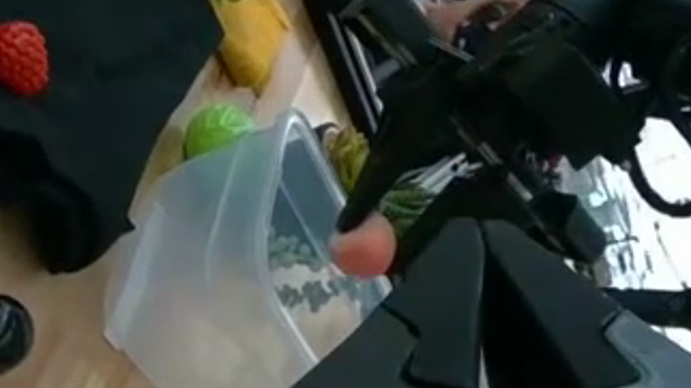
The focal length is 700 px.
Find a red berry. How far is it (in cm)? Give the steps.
Pixel: (9, 46)
Opposite edges: (12, 22), (12, 91)
Size in pixels = 91 - 22 = 69 px
Actual size ≈ 2.6 cm
Distance = focal length × actual size / size in pixels = 700 × 2.6 / 69 = 26.4 cm
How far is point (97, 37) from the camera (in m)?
0.33
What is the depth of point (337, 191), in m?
0.38
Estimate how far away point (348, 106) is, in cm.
81.5
